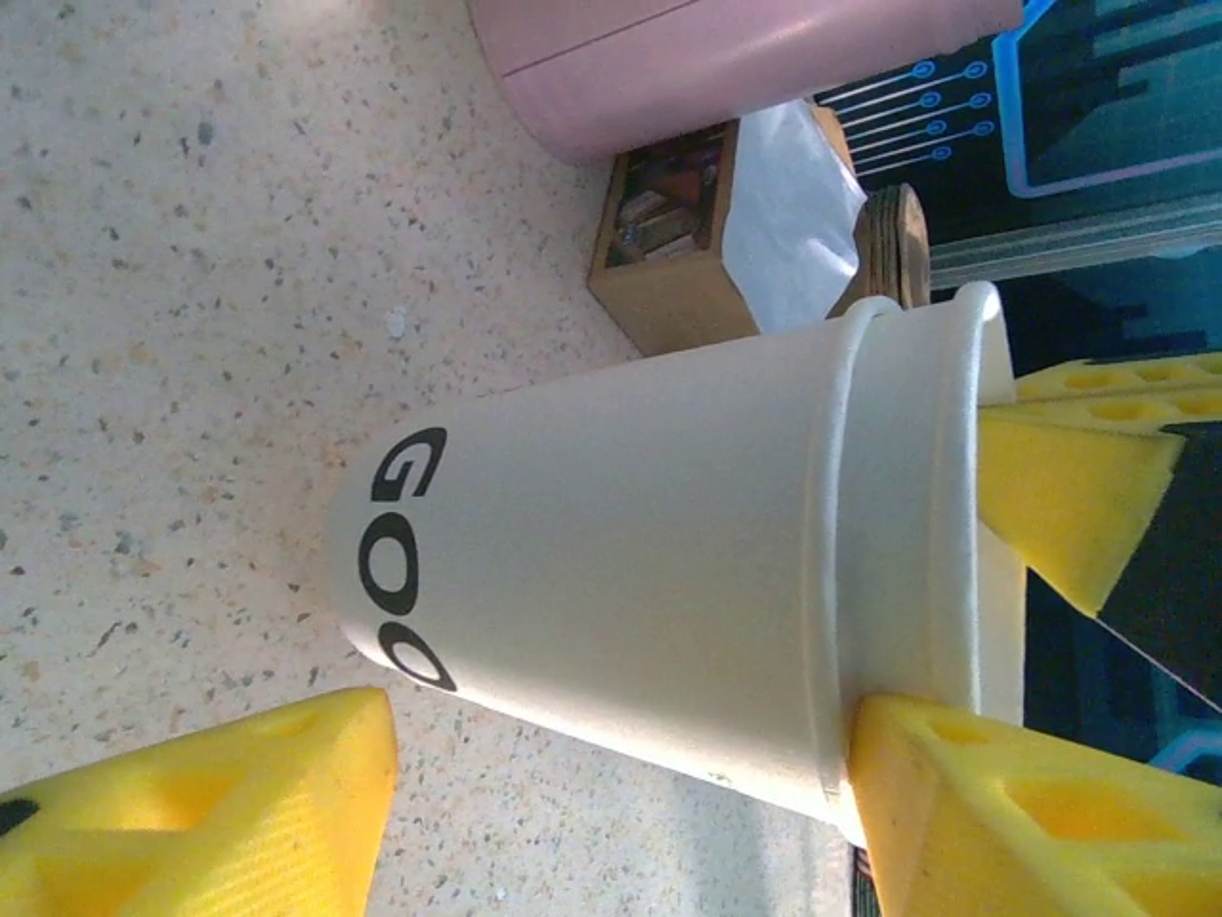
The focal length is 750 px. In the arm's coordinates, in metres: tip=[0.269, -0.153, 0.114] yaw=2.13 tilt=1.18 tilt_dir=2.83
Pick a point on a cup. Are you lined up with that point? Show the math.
Cup: at (650, 554)
Where the gripper would land, going straight down: (151, 676)
Gap right in the image: about 0.008 m
Gap up in the image: about 0.022 m
Image right, in the arm's axes = (cos(yaw), sin(yaw)) = (cos(2.13), sin(2.13)) = (-0.531, 0.848)
Image up, in the arm's axes = (-sin(yaw), cos(yaw)) = (-0.848, -0.531)
Move = gap right * image right + gap up * image up = 0.008 * (-0.531, 0.848) + 0.022 * (-0.848, -0.531) = (-0.023, -0.005) m
Target = tip + move = (0.269, -0.153) + (-0.023, -0.005) = (0.246, -0.158) m
Length of the move = sqrt((-0.023)^2 + (-0.005)^2) = 0.024 m
Lined up (within 0.02 m)? 0.024 >= 0.02, so no
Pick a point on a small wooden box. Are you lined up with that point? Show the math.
Small wooden box: at (669, 239)
Where the gripper would land, going straight down: (151, 676)
Gap right in the image: about 0.155 m
Gap up in the image: about 0.147 m
Image right, in the arm's axes = (cos(yaw), sin(yaw)) = (cos(2.13), sin(2.13)) = (-0.531, 0.848)
Image up, in the arm's axes = (-sin(yaw), cos(yaw)) = (-0.848, -0.531)
Move = gap right * image right + gap up * image up = 0.155 * (-0.531, 0.848) + 0.147 * (-0.848, -0.531) = (-0.207, 0.053) m
Target = tip + move = (0.269, -0.153) + (-0.207, 0.053) = (0.062, -0.100) m
Length of the move = sqrt((-0.207)^2 + 0.053^2) = 0.214 m
Lined up (within 0.02 m)? 0.214 >= 0.02, so no
